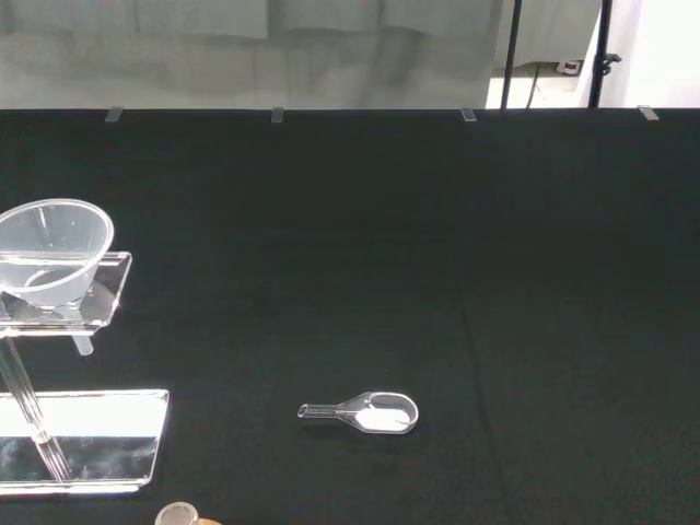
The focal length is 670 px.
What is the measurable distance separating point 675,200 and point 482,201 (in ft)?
0.837

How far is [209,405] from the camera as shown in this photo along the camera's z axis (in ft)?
2.006

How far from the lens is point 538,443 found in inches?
23.30

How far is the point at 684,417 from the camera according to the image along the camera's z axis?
2.029ft

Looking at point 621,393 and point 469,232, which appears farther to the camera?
point 469,232

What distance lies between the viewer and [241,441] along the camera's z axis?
0.583 m

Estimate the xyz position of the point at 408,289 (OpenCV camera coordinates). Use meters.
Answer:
(0.062, 0.029, 0.740)

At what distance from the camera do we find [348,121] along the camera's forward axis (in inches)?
40.41

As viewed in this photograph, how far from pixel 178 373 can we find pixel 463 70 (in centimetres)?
69.6

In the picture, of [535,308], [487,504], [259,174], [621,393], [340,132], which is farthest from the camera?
[340,132]

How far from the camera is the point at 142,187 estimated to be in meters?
0.875

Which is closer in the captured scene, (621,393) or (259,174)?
(621,393)

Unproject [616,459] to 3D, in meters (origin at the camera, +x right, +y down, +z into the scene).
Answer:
(0.227, 0.170, 0.581)

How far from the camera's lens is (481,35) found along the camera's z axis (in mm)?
1048

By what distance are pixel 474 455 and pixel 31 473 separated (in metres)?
0.369

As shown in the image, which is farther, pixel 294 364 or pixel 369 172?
pixel 369 172

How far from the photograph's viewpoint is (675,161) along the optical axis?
3.162ft

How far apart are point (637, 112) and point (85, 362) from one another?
35.24 inches

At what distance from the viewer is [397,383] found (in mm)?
637

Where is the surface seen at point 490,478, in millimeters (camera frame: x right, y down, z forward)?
(115, 181, 564)

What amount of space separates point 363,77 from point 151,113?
0.336 meters

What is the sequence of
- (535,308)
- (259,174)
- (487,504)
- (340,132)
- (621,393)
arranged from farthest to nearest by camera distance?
1. (340,132)
2. (259,174)
3. (535,308)
4. (621,393)
5. (487,504)

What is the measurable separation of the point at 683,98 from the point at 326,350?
2.768 ft
